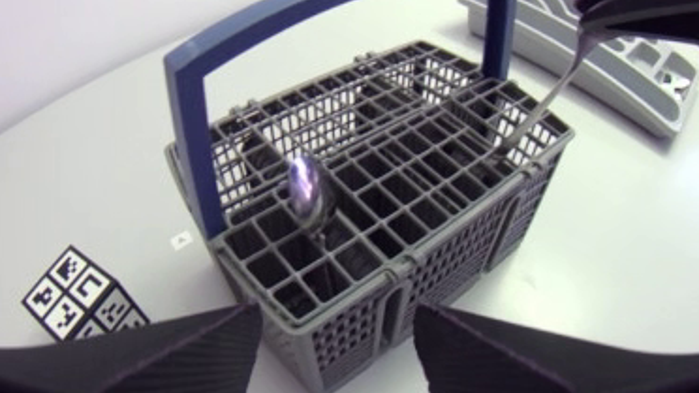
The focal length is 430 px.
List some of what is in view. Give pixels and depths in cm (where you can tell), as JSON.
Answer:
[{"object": "spoon", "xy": [299, 190], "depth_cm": 17.8}, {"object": "thin utensil", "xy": [560, 85]}]

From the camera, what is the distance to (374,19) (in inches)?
24.43

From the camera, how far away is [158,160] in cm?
40.8

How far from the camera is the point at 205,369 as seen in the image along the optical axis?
71mm

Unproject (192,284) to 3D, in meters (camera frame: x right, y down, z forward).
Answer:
(-0.121, 0.068, 0.310)

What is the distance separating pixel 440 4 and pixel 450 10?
2.9cm

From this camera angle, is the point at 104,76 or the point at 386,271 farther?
the point at 104,76

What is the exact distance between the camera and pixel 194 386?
0.066 meters

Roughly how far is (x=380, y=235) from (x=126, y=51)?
1.851ft

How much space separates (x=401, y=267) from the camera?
0.603ft

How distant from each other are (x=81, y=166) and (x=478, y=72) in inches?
16.15

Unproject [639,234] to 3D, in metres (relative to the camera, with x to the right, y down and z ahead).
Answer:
(0.277, 0.034, 0.337)

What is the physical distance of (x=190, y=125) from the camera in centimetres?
15.1

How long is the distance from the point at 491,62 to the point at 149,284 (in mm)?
307

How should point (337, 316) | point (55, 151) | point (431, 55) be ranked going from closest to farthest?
point (337, 316) → point (431, 55) → point (55, 151)

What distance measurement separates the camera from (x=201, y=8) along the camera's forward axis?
0.612 m

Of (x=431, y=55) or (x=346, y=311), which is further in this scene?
(x=431, y=55)

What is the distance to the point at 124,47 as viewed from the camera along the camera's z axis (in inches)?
21.97
